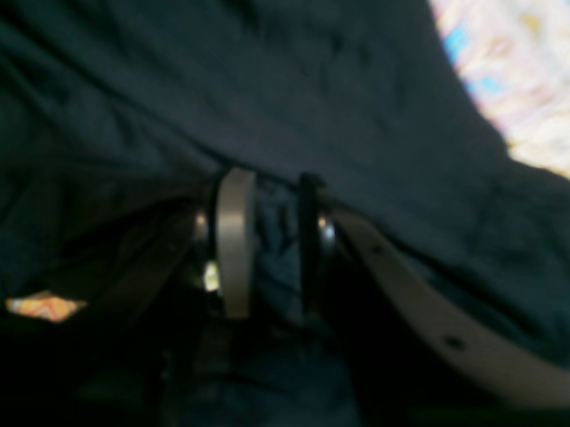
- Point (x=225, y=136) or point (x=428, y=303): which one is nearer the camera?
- point (x=428, y=303)
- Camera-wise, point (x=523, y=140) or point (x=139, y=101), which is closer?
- point (x=139, y=101)
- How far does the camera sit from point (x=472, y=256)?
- 6.1 in
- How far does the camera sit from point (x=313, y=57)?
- 6.1 in
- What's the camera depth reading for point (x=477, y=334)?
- 2.4 in
